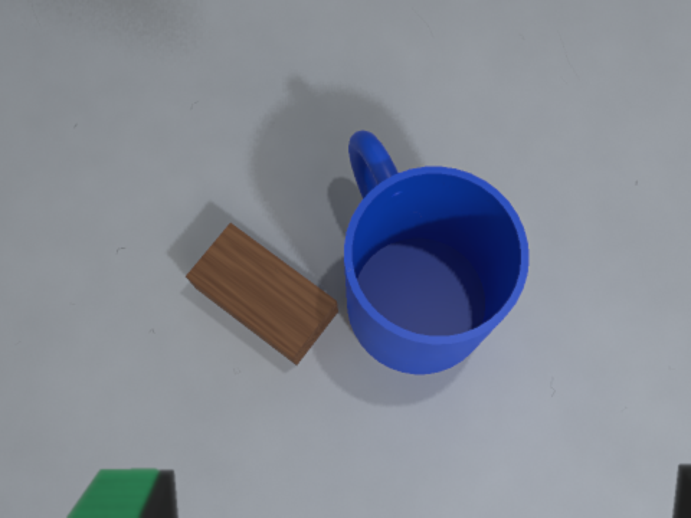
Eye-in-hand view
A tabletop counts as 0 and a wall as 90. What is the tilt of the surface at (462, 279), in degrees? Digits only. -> 0
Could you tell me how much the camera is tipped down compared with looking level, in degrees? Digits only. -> 75
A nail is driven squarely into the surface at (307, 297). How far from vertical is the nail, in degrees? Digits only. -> 0
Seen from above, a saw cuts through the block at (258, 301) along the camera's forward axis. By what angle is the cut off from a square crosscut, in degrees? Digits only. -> 37
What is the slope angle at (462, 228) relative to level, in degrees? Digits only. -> 90
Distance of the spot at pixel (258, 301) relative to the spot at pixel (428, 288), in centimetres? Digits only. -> 8.3
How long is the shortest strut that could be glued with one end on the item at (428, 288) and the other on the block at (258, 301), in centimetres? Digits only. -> 0.5
